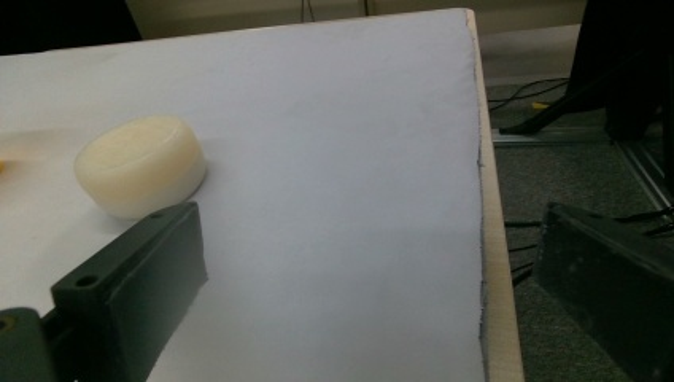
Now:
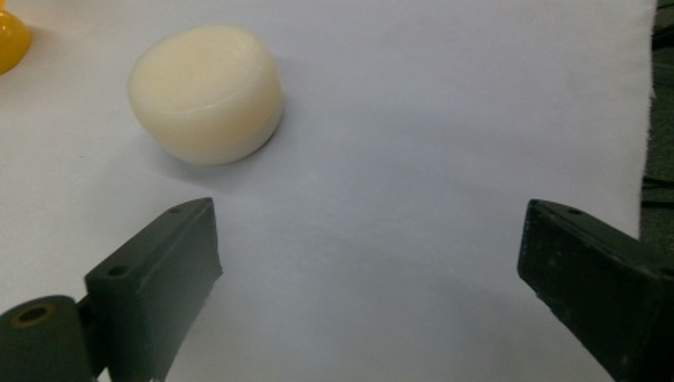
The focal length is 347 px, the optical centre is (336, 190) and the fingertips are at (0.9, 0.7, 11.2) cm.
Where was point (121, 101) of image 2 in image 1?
[74, 192]
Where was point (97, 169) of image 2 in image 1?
[47, 243]
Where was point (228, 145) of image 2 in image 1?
[156, 191]
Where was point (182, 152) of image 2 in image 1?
[120, 207]
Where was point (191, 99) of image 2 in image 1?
[123, 159]
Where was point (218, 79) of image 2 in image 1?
[145, 144]
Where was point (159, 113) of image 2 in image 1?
[97, 173]
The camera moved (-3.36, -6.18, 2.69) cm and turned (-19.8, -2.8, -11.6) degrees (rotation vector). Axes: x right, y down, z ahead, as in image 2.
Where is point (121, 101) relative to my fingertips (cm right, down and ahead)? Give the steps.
In image 1: (74, 192)
Lens distortion: small
With the camera's turn undone = (74, 192) rotated by (19.8, 2.8, 11.6) degrees = (96, 15)
Parallax in y = 15 - 101 = -86 px
Pixels from centre = 15 - 190 = -175 px
Depth = (focal length · move down - pixels from centre · move ahead) / parallax = (347 · (-6.18) - (-175) · 2.69) / (-86) = (-2144.46 - (-470.75)) / (-86) = -1673.71 / (-86) = 19.5 cm
Right of the camera = (x - centre x) · depth / focal length = (121 - 336) · 19.5 / 347 = -12.1 cm
Down from the camera = (y - centre y) · depth / focal length = (101 - 190) · 19.5 / 347 = -5.0 cm
Offset = (right, down, depth) - fingertips = (-12.1, -5.0, 19.5) - (0.9, 0.7, 11.2) = (-13.0, -5.7, 8.3) cm
Between the fingers? no
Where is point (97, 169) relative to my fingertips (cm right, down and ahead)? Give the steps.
In image 1: (47, 243)
Lens distortion: small
With the camera's turn undone = (47, 243) rotated by (19.8, 2.8, 11.6) degrees = (72, 65)
Parallax in y = 65 - 169 = -104 px
Pixels from centre = 65 - 190 = -125 px
Depth = (focal length · move down - pixels from centre · move ahead) / parallax = (347 · (-6.18) - (-125) · 2.69) / (-104) = (-2144.46 - (-336.25)) / (-104) = -1808.21 / (-104) = 17.4 cm
Right of the camera = (x - centre x) · depth / focal length = (97 - 336) · 17.4 / 347 = -12.0 cm
Down from the camera = (y - centre y) · depth / focal length = (169 - 190) · 17.4 / 347 = -1.1 cm
Offset = (right, down, depth) - fingertips = (-12.0, -1.1, 17.4) - (0.9, 0.7, 11.2) = (-12.9, -1.8, 6.2) cm
Between the fingers? no
